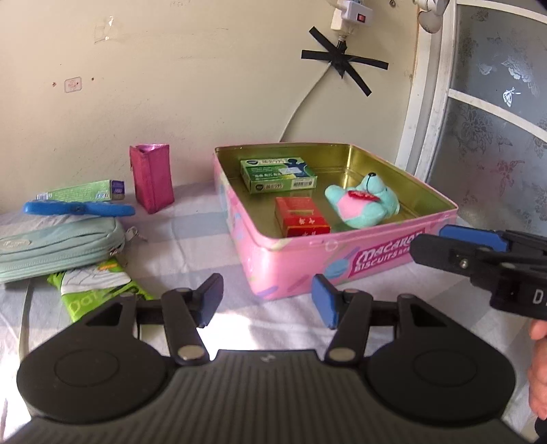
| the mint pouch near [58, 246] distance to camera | 0.203 metres. |
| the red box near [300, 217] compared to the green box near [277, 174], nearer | The red box. |
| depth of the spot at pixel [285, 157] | 0.488 metres. |
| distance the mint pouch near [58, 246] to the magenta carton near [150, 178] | 0.168 metres. |
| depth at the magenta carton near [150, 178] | 0.335 metres. |
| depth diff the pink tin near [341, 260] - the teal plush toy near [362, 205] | -0.080 metres. |
